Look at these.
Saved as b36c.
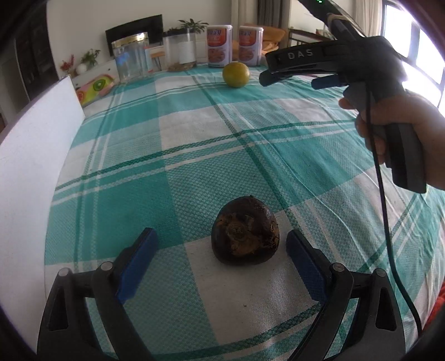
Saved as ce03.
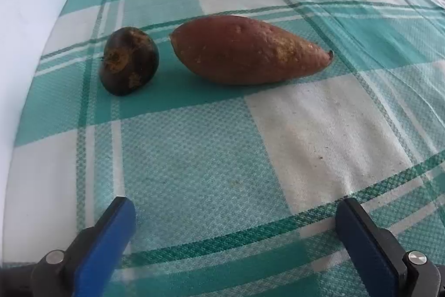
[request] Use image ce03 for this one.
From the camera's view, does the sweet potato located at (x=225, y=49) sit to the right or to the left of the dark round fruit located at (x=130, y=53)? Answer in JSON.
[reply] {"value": "right"}
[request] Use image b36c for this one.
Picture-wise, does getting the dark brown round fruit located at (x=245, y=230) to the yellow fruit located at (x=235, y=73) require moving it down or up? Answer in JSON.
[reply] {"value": "up"}
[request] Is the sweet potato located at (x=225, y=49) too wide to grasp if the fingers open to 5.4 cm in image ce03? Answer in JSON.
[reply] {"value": false}
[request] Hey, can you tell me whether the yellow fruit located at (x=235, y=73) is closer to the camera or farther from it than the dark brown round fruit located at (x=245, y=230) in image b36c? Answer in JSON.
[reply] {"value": "farther"}
